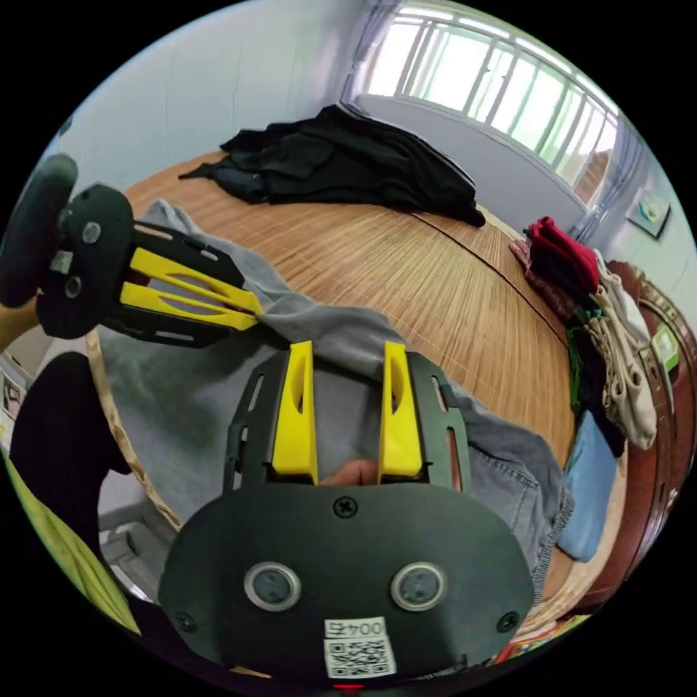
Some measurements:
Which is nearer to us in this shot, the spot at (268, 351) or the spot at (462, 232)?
the spot at (268, 351)
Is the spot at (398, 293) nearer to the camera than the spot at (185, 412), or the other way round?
the spot at (185, 412)
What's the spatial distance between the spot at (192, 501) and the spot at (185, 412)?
7.9 cm
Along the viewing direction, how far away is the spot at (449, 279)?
33.8 cm
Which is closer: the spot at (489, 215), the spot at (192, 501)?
the spot at (192, 501)
